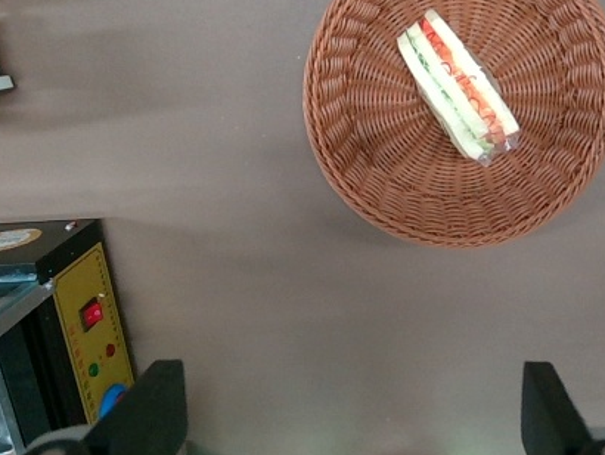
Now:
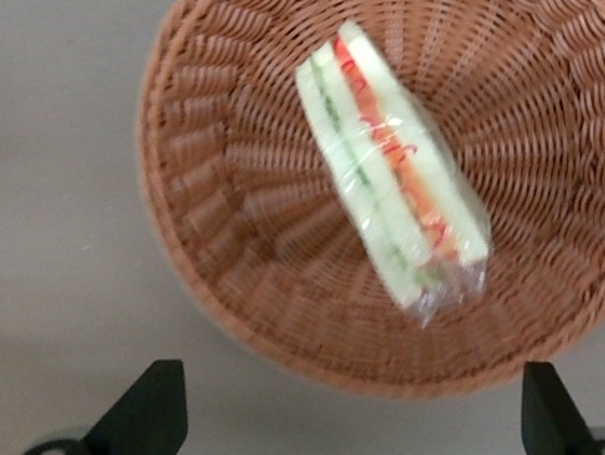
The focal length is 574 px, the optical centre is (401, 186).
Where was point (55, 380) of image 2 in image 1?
[217, 258]
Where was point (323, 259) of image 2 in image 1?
[404, 165]
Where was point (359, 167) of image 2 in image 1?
[442, 89]
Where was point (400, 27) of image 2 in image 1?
[458, 13]
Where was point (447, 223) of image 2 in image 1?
[496, 113]
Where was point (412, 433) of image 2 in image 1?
[459, 290]
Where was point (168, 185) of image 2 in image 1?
[319, 109]
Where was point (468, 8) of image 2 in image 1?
[498, 1]
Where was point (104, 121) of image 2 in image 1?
[266, 77]
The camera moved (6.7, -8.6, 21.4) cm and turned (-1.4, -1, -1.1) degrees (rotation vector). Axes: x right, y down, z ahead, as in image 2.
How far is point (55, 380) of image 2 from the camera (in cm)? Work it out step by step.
In image 1: (217, 258)
Lens distortion: small
Corrected for the turn = (217, 258) rotated by (1.4, 1, 1.1) degrees = (227, 240)
Parallax in x = 227 - 55 = 172 px
Pixels from centre = 227 - 401 = -174 px
Depth = (focal length * move right - pixels from centre * move ahead) / parallax = (574 * 6.7 - (-174) * 21.4) / 172 = (3845.8 - (-3723.6)) / 172 = 7569.4 / 172 = 44.0 cm
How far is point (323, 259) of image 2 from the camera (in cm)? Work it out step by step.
In image 1: (404, 165)
Lens distortion: small
Corrected for the turn = (404, 165) rotated by (1.4, 1, 1.1) degrees = (415, 151)
Parallax in y = 151 - 259 = -108 px
Pixels from centre = 151 - 186 = -35 px
Depth = (focal length * move down - pixels from centre * move ahead) / parallax = (574 * (-8.6) - (-35) * 21.4) / (-108) = (-4936.4 - (-749)) / (-108) = -4187.4 / (-108) = 38.8 cm
